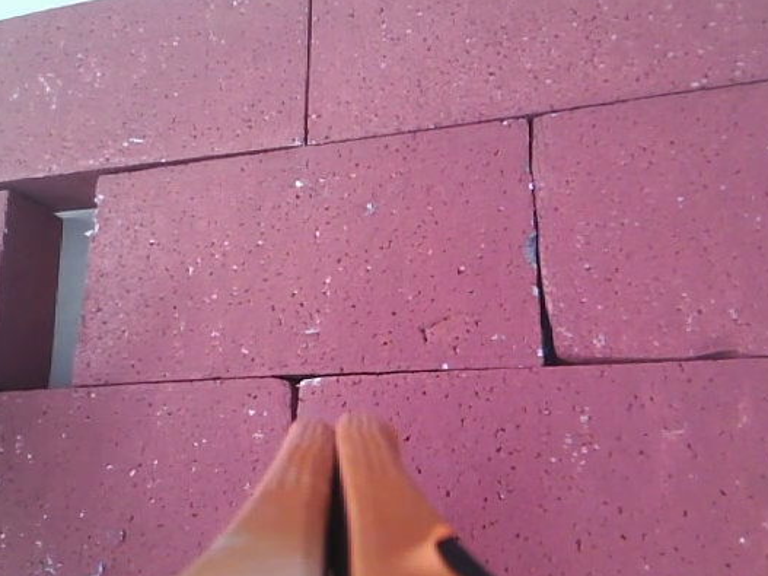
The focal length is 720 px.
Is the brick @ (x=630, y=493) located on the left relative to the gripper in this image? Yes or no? no
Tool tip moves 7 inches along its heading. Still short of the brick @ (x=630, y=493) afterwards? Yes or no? no
